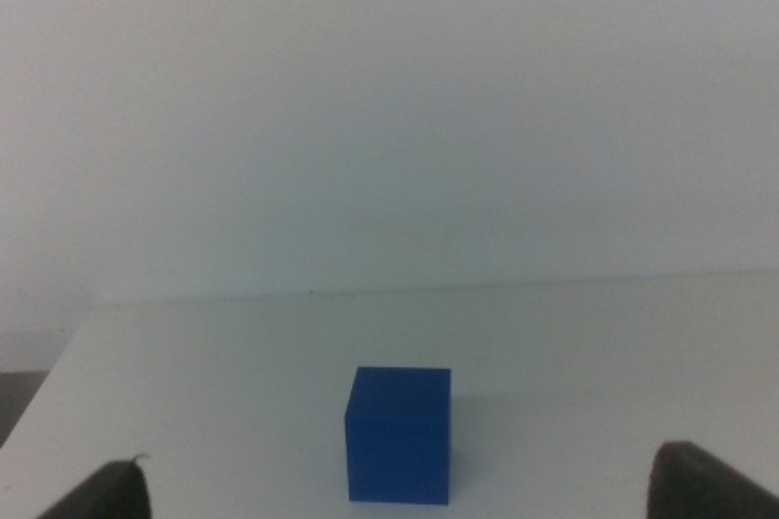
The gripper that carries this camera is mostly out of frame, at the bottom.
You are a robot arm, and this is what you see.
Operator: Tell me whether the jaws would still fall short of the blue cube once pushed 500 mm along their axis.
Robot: No.
